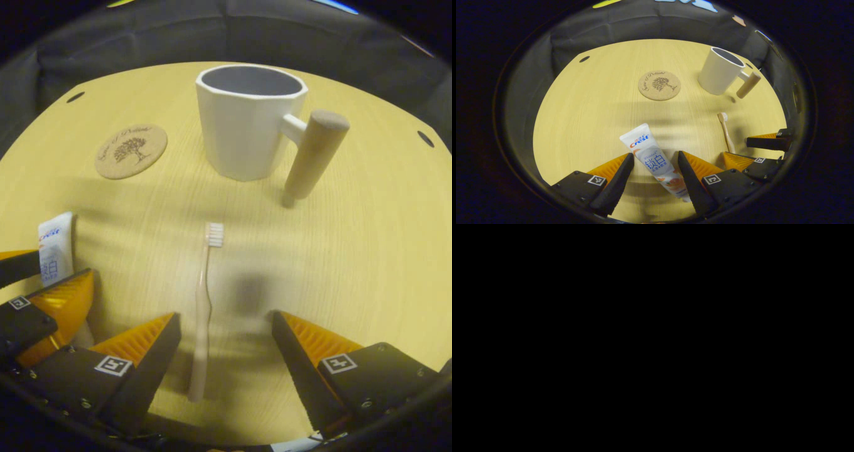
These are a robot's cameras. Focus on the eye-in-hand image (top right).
Input: Give the depth of the surface at 610,164 relative to the camera.
Output: Approximately 98 millimeters
Input: i need the depth for the surface at 649,44
Output: Approximately 322 millimeters
Input: Estimate the camera's range to the toothpaste seen at 655,160.
Output: Approximately 126 millimeters
Input: How far is the surface at 685,114 from where the picture was taken?
Output: Approximately 174 millimeters
Input: is the surface at 662,124 behind the surface at 661,165 depth-wise
Output: Yes
Input: Compute the depth of the coaster seen at 659,85 in camera coordinates.
Output: Approximately 201 millimeters
Input: distance camera the surface at 580,103
Output: Approximately 187 millimeters
